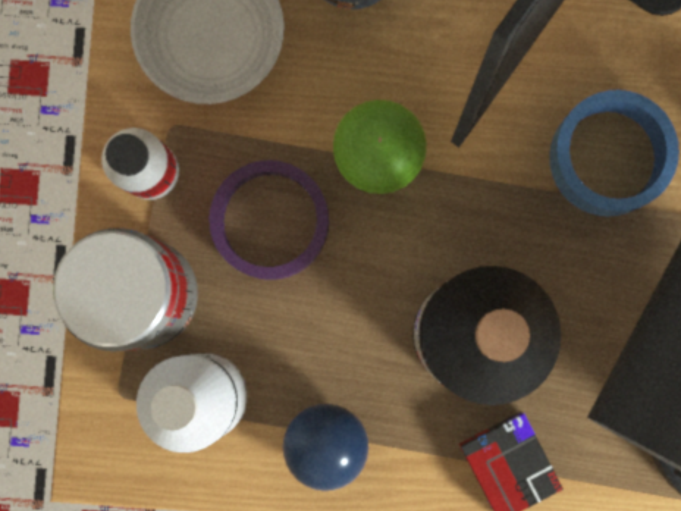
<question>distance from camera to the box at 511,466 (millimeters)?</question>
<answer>1053</answer>
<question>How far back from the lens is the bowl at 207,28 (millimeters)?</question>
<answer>1107</answer>
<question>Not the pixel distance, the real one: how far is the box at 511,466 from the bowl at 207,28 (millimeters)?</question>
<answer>427</answer>
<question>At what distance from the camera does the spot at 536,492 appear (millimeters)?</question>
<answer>1052</answer>
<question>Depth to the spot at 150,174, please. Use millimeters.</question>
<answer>1021</answer>
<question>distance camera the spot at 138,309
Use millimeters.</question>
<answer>960</answer>
